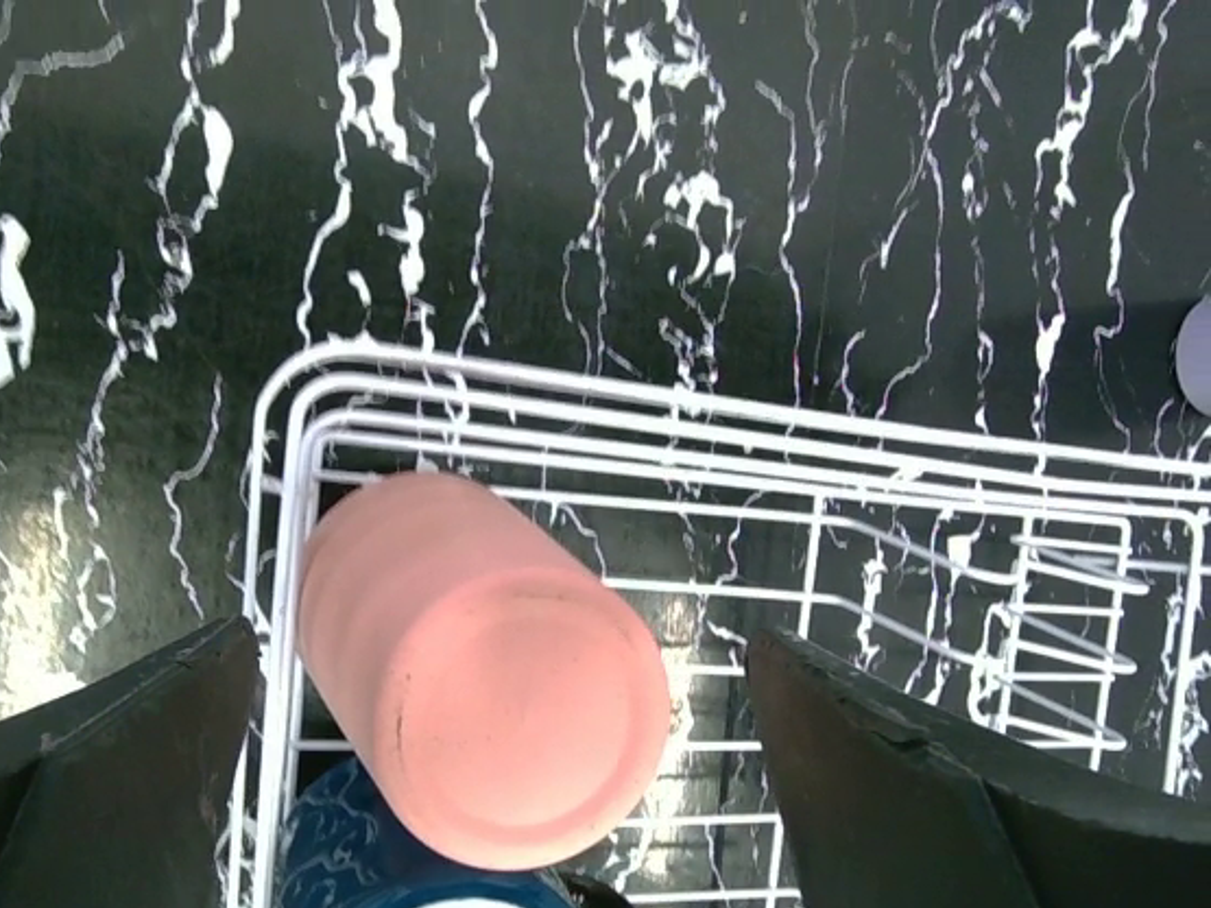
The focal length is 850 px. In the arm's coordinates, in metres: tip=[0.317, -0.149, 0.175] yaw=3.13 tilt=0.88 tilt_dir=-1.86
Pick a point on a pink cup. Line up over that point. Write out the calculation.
Pink cup: pixel (481, 666)
Spot straight below the gripper: (490, 634)
Error right in the picture ≈ -0.002 m
Error up in the picture ≈ -0.006 m
Picture right, in the arm's axes = (cos(yaw), sin(yaw)) = (cos(3.13), sin(3.13)) = (-1.000, 0.012)
Picture up, in the arm's axes = (-sin(yaw), cos(yaw)) = (-0.012, -1.000)
Move = error right × picture right + error up × picture up = -0.002 × (-1.000, 0.012) + (-0.006) × (-0.012, -1.000) = (0.002, 0.006) m
New position = tip + move = (0.317, -0.149) + (0.002, 0.006) = (0.319, -0.143) m
Distance to move = √(0.002² + 0.006²) = 0.006 m
Lined up already (within 0.02 m)? 0.006 < 0.02, so yes
